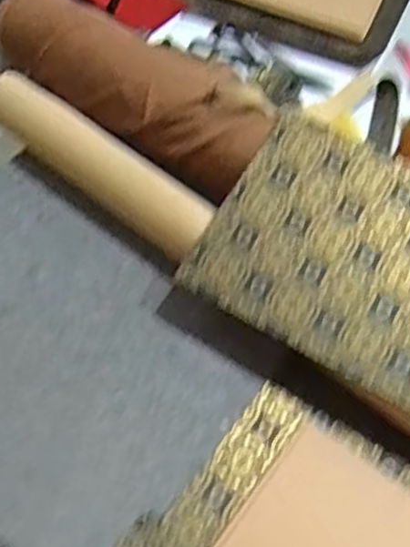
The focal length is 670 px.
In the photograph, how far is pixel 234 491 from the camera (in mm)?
733

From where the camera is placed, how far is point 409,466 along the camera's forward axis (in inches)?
29.74

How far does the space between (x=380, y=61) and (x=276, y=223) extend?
0.427 m

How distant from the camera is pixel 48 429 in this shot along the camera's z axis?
2.526 feet

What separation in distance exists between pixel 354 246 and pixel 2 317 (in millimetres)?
439

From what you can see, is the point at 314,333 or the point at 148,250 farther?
the point at 148,250

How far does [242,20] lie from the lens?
1.113 metres

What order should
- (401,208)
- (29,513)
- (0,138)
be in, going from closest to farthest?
(29,513) → (401,208) → (0,138)

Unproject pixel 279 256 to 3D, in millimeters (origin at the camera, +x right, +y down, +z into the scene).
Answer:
(89, -20, 800)

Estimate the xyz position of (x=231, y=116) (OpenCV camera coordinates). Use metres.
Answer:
(0.035, -0.203, 0.884)

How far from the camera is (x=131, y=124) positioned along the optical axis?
0.941 m

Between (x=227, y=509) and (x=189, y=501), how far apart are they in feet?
0.136

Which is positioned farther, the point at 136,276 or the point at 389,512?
the point at 136,276

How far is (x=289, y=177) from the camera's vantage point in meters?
0.832

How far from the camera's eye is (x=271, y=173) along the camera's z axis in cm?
83.5

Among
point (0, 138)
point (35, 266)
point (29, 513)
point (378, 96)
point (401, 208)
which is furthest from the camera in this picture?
point (0, 138)

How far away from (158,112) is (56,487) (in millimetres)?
484

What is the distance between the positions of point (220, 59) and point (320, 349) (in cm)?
53.9

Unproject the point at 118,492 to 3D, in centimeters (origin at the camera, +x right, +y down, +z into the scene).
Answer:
(-9.4, 24.0, 73.5)

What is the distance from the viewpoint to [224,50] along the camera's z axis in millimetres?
1092

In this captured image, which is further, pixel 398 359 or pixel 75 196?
pixel 75 196

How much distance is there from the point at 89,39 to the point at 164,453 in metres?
0.567

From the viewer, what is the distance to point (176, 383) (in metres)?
0.803
